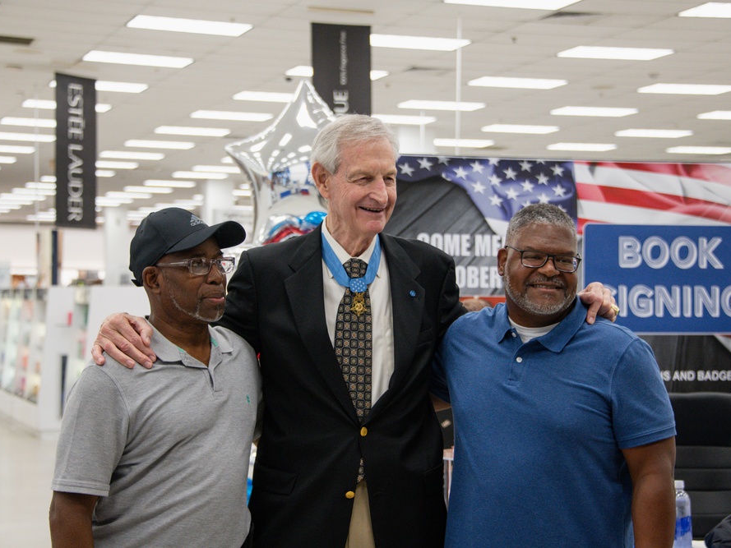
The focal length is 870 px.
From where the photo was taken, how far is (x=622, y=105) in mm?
12587

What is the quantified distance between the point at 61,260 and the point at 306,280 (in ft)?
44.9

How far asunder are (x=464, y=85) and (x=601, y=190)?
24.3ft

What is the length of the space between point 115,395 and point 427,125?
12.9 meters

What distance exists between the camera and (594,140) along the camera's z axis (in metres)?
15.6

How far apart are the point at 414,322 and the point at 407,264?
0.54ft

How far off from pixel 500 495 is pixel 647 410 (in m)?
0.36

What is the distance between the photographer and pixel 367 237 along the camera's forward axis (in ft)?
7.06

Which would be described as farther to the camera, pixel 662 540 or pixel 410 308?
pixel 410 308

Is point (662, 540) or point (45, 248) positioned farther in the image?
point (45, 248)

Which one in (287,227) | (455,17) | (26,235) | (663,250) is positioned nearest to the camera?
(287,227)

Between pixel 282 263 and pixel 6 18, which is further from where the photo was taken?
pixel 6 18

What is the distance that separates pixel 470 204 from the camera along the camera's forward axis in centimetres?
413

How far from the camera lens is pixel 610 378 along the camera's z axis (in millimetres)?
1820

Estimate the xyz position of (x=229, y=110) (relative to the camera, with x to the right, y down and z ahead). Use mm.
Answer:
(-2027, -2430, 12980)

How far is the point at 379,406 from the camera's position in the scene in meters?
2.03

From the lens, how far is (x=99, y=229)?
1282 inches

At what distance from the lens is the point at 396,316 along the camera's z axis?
2.11 meters

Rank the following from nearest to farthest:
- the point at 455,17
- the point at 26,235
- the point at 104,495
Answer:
the point at 104,495, the point at 455,17, the point at 26,235

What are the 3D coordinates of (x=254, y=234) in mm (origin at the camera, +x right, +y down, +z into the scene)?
(-456, -162, 3595)

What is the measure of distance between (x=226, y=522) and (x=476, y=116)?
39.6ft

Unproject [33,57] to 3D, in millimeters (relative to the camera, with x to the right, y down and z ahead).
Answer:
(-3825, -2490, 10061)

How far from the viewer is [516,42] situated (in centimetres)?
931
